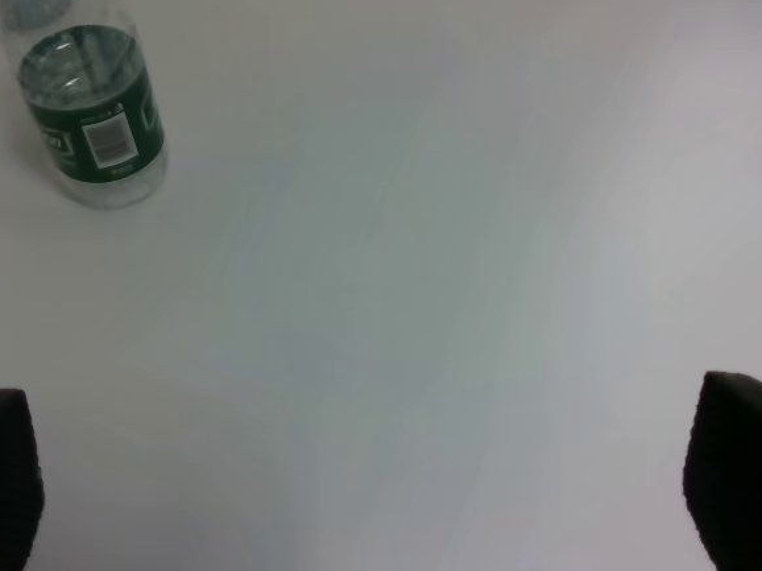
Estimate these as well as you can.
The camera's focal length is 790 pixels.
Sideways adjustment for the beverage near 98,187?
0.123 metres to the left
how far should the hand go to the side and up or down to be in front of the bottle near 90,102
0.113 metres to the left, 0.005 metres up
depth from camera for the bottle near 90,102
0.345 metres
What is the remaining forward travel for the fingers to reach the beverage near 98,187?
0.274 metres
